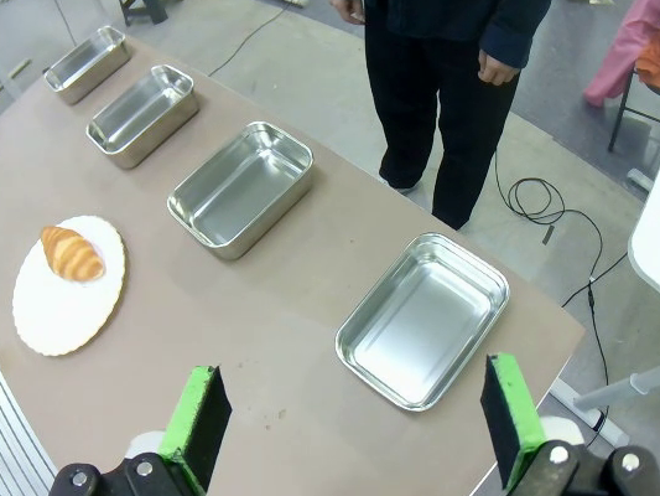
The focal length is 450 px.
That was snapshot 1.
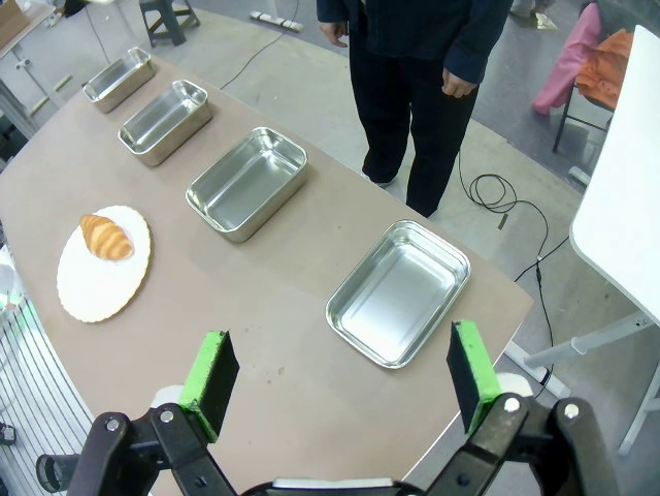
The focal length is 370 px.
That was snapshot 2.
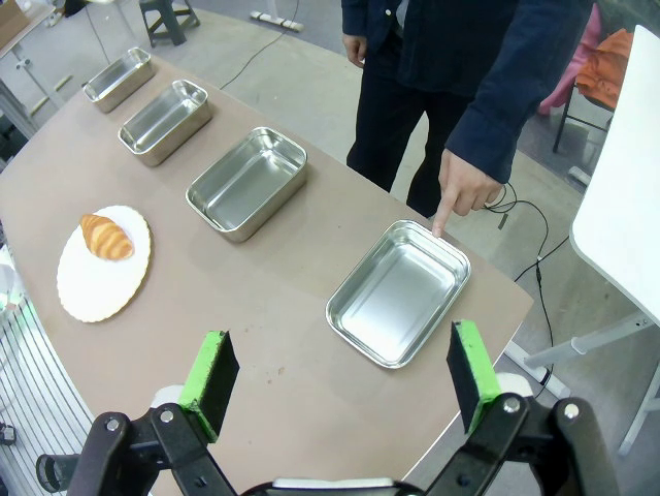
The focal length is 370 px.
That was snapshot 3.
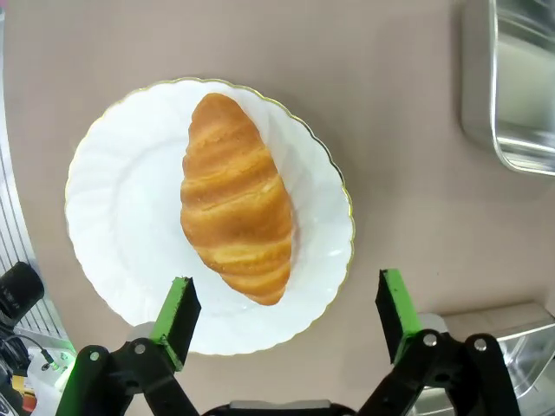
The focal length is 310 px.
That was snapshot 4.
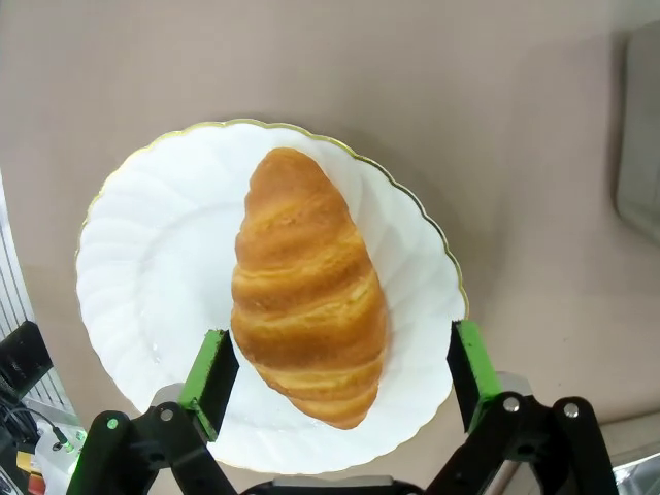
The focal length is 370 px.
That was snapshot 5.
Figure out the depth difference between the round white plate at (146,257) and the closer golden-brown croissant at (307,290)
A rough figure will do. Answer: About 5 centimetres.
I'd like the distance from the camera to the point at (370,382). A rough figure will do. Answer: About 16 centimetres.
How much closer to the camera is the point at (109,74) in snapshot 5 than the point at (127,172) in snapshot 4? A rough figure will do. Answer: 5 centimetres.
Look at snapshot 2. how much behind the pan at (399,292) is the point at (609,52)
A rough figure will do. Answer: About 60 centimetres.
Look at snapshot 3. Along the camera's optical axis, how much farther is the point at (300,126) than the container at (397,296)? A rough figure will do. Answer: About 131 centimetres.
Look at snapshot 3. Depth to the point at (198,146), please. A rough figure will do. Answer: About 67 centimetres.
